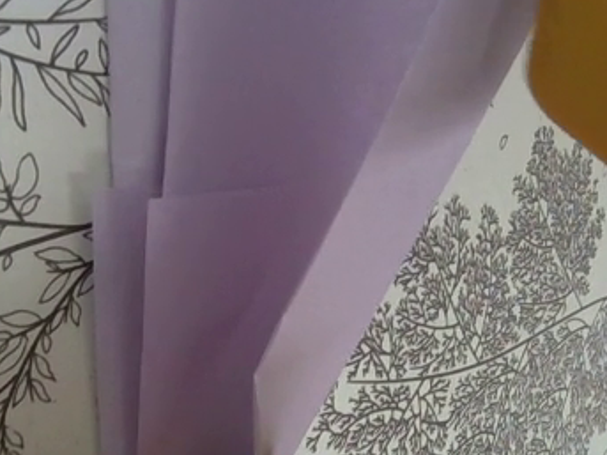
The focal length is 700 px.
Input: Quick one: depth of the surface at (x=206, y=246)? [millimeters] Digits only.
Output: 90
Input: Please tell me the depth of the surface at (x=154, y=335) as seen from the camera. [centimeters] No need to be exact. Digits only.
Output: 9
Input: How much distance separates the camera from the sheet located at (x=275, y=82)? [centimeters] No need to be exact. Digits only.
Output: 9
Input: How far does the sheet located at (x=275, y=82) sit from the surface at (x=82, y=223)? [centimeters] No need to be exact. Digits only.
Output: 3
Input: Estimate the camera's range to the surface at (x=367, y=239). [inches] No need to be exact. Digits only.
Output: 4
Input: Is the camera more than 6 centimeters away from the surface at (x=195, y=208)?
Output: yes
